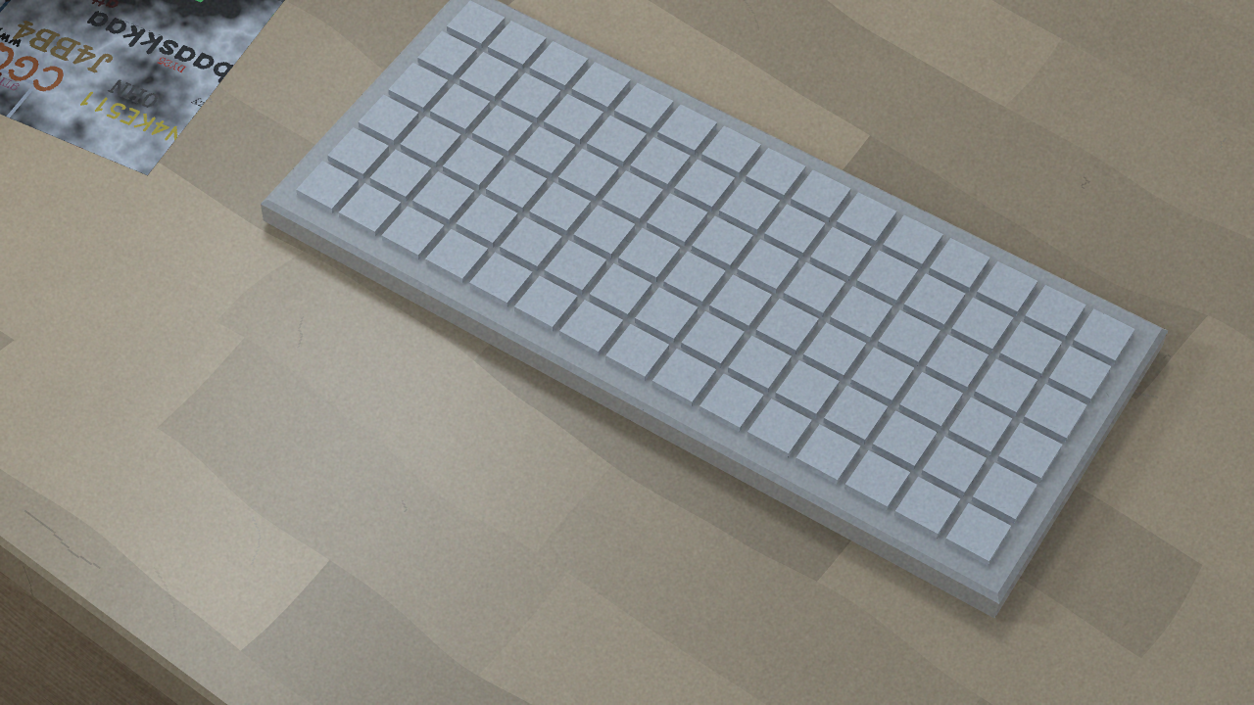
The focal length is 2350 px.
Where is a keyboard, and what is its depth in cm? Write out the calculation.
Pixel: (725, 292)
Edge pixels: (369, 87), (1081, 474)
Apparent size = √((1081 - 369)² + (474 - 87)²) = 810 px
Actual size ≈ 30.0 cm
Depth = focal length · actual size / apparent size = 2350 · 30.0 / 810 = 87.0 cm
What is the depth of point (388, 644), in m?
0.766
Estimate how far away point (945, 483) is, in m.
0.786
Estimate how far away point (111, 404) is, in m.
0.817
